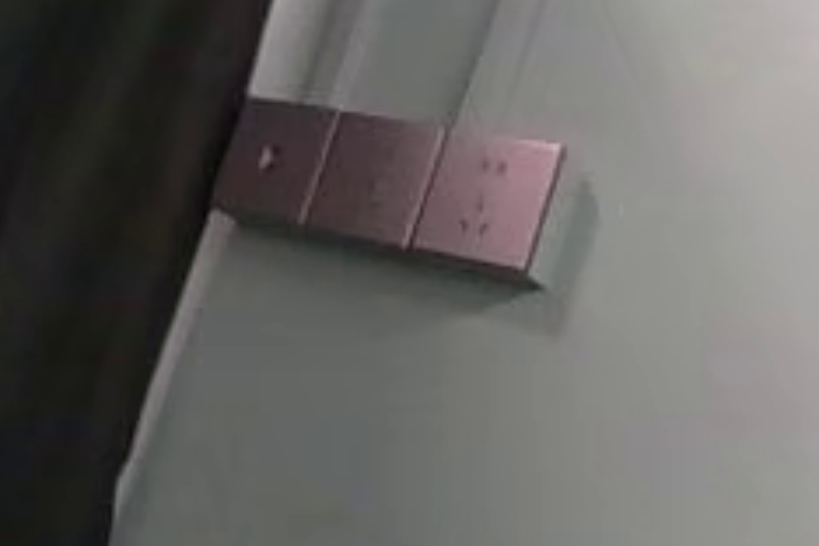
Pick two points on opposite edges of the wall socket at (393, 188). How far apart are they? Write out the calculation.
True size ≈ 8.8 cm
Endpoints: (380, 249), (409, 119)
Size in the image = √((409 - 380)² + (249 - 119)²) = 133 px
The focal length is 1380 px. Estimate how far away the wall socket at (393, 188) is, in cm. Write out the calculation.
Depth = focal length · true size / size in the image = 1380 · 8.8 / 133 = 91.3 cm
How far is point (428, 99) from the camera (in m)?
0.961
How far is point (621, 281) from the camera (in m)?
0.859
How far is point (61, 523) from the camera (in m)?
0.924
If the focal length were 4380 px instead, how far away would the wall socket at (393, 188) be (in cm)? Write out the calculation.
Depth = focal length · true size / size in the image = 4380 · 8.8 / 133 = 289.8 cm
